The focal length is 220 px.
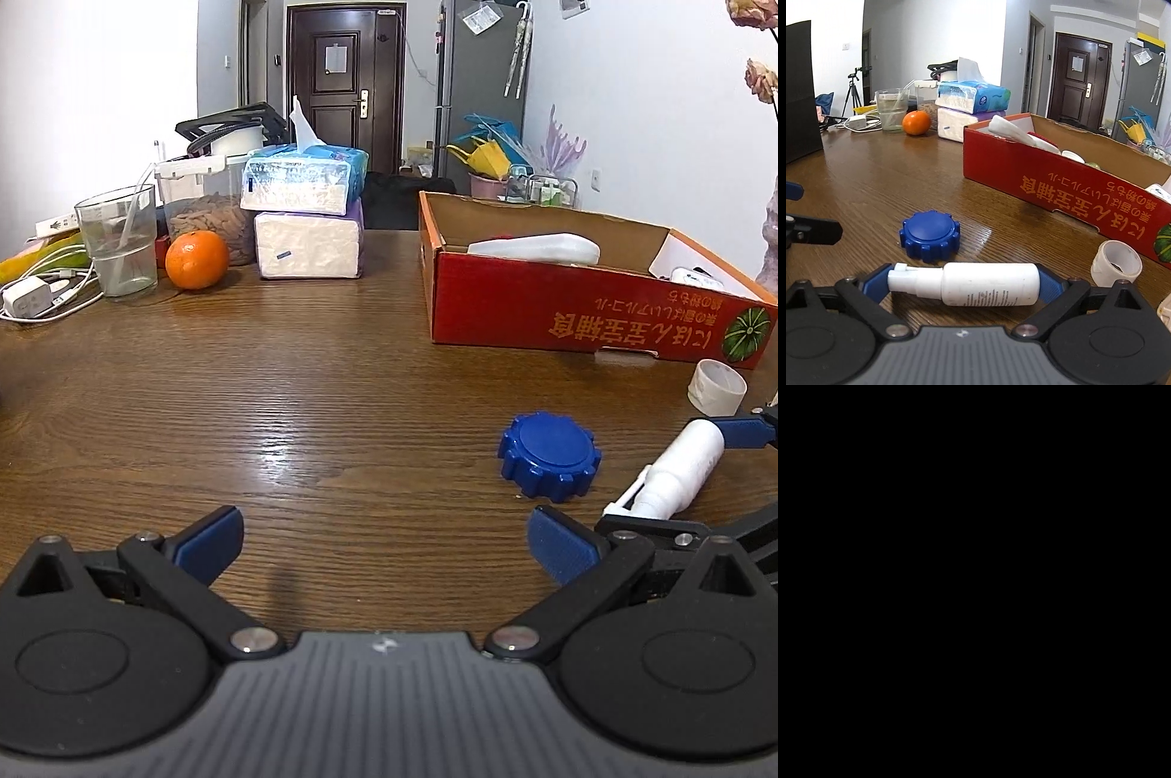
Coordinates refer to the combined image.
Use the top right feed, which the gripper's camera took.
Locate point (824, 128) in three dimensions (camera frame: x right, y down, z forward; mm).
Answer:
(-497, -226, 574)

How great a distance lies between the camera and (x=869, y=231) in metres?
0.194

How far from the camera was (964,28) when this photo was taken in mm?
2326

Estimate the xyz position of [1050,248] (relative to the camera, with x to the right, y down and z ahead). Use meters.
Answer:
(0.069, 0.052, 0.196)

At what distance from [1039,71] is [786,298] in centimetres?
420.8

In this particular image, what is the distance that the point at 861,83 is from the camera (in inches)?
86.85

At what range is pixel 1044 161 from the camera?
224mm

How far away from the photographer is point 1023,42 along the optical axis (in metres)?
2.635

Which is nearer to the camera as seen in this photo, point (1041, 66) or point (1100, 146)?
point (1100, 146)

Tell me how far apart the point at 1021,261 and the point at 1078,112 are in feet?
15.146

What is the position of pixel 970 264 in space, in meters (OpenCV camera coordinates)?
(-0.005, 0.041, 0.123)

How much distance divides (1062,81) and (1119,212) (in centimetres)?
462.3

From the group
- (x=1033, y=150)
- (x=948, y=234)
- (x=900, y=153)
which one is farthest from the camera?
(x=900, y=153)

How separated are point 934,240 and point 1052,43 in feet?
15.738

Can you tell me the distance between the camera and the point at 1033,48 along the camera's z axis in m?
3.120

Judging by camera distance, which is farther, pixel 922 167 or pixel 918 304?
pixel 922 167

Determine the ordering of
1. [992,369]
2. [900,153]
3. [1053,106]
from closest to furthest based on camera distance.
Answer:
1. [992,369]
2. [900,153]
3. [1053,106]

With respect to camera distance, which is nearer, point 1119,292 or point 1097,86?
point 1119,292

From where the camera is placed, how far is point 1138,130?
1835 millimetres

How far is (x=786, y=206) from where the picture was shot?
0.708 ft

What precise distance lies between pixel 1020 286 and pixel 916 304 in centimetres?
7.5

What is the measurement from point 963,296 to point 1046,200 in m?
0.167

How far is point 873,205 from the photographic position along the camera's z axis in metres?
0.233
